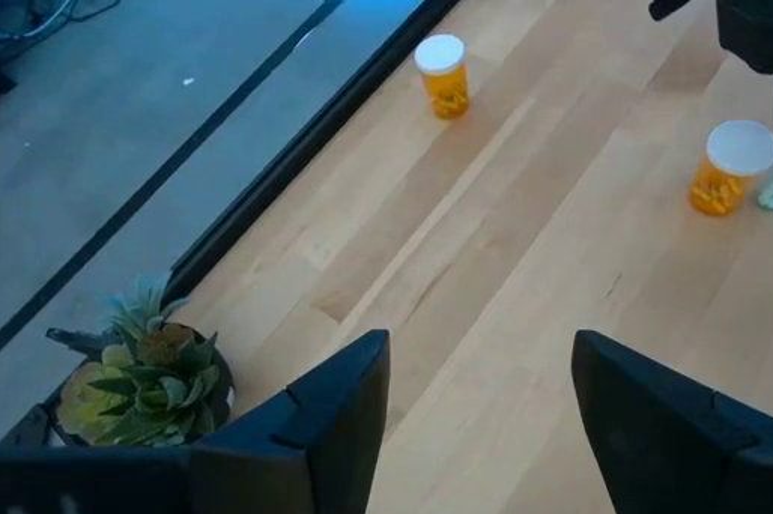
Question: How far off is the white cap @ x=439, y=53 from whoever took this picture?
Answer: In camera coordinates, the white cap @ x=439, y=53 has a depth of 43.9 cm.

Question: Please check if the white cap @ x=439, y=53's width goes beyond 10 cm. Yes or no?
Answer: No

